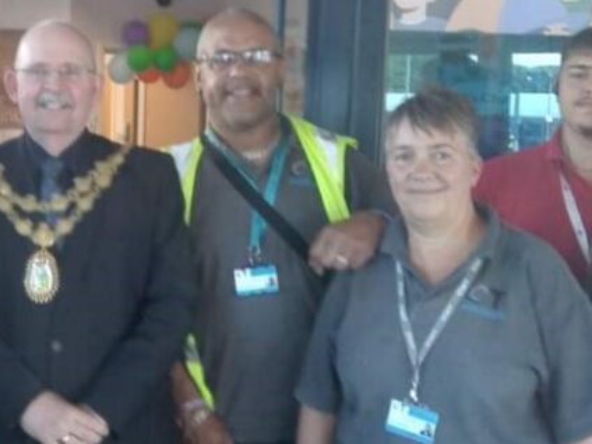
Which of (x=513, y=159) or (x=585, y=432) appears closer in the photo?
(x=585, y=432)

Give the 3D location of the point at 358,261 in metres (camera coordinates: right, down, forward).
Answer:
(0.12, 0.08, 2.03)

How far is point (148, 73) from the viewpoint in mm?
7528

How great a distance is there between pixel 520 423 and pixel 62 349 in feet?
2.91

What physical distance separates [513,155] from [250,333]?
2.61 feet

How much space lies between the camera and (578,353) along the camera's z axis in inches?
73.9

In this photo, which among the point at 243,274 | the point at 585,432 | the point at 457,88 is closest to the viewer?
the point at 585,432

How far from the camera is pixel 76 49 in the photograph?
206cm

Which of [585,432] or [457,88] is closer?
[585,432]

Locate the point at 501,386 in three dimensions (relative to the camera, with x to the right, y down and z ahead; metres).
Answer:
(0.36, 0.29, 1.87)

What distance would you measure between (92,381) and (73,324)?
0.12 meters

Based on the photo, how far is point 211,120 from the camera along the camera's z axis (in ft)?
7.92

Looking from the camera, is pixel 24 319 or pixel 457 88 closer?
pixel 24 319

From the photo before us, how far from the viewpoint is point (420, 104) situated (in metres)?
1.93

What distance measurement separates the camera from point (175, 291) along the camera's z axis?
2097mm

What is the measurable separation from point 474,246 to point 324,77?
161 cm

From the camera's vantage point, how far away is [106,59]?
8.19 m

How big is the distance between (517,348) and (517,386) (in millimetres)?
66

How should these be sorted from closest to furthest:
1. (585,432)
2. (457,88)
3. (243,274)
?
(585,432), (243,274), (457,88)

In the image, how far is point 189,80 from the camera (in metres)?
7.90

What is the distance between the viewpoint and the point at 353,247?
2040 mm

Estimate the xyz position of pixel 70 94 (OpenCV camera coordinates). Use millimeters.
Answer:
(-476, -270, 2071)

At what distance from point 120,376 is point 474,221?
758mm
